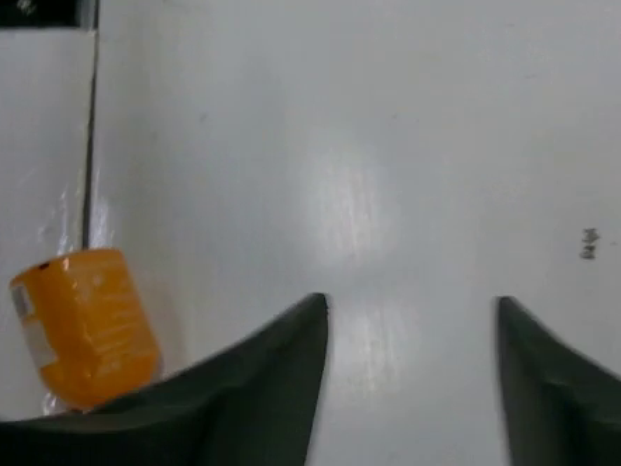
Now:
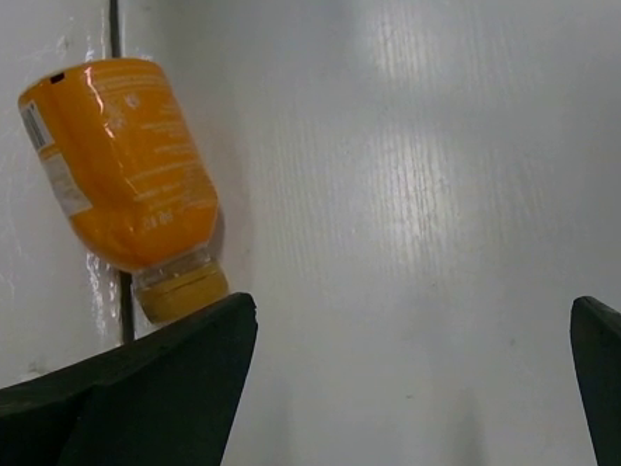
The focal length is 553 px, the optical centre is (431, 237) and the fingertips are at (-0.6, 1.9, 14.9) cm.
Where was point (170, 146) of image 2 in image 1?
[123, 311]
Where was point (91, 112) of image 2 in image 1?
[66, 290]
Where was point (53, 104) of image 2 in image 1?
[39, 285]
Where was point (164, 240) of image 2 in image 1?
[113, 383]
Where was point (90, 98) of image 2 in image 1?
[67, 280]
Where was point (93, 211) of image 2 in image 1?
[59, 363]
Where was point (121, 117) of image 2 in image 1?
[88, 291]
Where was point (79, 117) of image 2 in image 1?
[57, 293]
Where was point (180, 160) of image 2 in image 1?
[130, 321]
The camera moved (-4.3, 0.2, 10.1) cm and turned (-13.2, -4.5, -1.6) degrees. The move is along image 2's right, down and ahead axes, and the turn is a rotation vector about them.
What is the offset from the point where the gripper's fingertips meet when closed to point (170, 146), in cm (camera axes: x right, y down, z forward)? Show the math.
In image 1: (123, 311)
Lens distortion: small
Corrected for the turn = (123, 311) rotated by (13.2, 4.5, 1.6) degrees = (178, 175)
Parallax in y = 175 − 146 = 29 px
Pixels from centre = 175 − 237 = -62 px
Depth = (focal length × move down − pixels from centre × move ahead) ÷ parallax = (553 × 0.2 − (-62) × 10.1) ÷ 29 = (110.6 − (-626.2)) ÷ 29 = 736.8 ÷ 29 = 25.4 cm
Right of the camera = (x − centre x) × depth ÷ focal length = (170 − 431) × 25.4 ÷ 553 = -12.0 cm
Down from the camera = (y − centre y) × depth ÷ focal length = (146 − 237) × 25.4 ÷ 553 = -4.2 cm
Offset = (right, down, depth) − fingertips = (-12.0, -4.2, 25.4) − (-0.6, 1.9, 14.9) = (-11.4, -6.1, 10.5) cm
Between the fingers? no
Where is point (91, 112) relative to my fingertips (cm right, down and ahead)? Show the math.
In image 1: (66, 290)
Lens distortion: small
Corrected for the turn = (66, 290) rotated by (13.2, 4.5, 1.6) degrees = (124, 153)
Parallax in y = 153 − 112 = 41 px
Pixels from centre = 153 − 237 = -84 px
Depth = (focal length × move down − pixels from centre × move ahead) ÷ parallax = (553 × 0.2 − (-84) × 10.1) ÷ 41 = (110.6 − (-848.4)) ÷ 41 = 959 ÷ 41 = 23.4 cm
Right of the camera ≈ -14.6 cm
Down from the camera ≈ -5.3 cm
Offset = (right, down, depth) − fingertips = (-14.6, -5.3, 23.4) − (-0.6, 1.9, 14.9) = (-14.0, -7.2, 8.5) cm
Between the fingers? no
